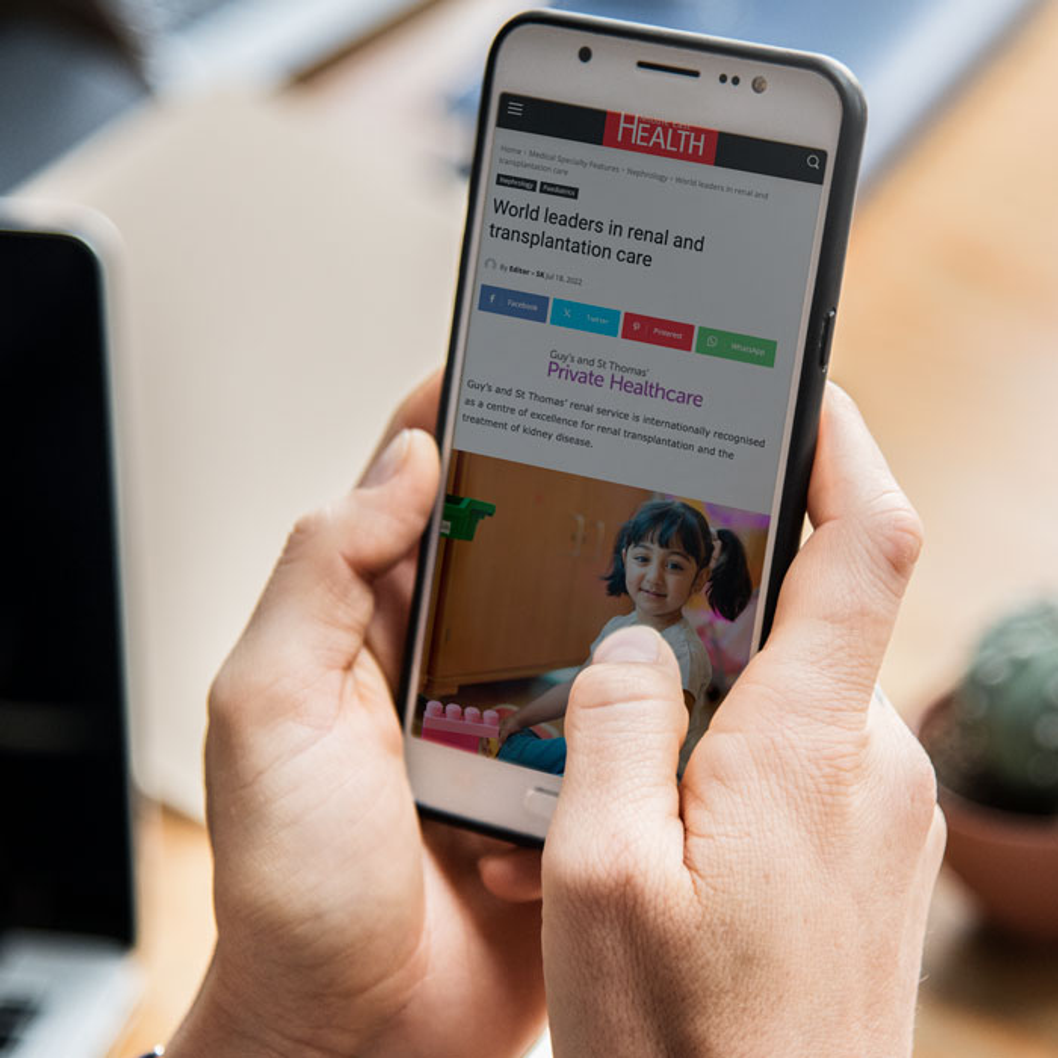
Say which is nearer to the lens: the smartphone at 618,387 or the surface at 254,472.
The smartphone at 618,387 is nearer.

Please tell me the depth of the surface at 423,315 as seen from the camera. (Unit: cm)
About 51.5 centimetres from the camera.

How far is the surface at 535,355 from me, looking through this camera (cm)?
The surface at 535,355 sits about 38.3 centimetres away.

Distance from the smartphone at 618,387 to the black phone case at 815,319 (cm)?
The distance is about 3.9 centimetres.

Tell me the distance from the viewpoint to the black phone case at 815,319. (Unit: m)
Estimated at 0.366 metres.

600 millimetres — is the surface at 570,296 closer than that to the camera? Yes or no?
Yes.

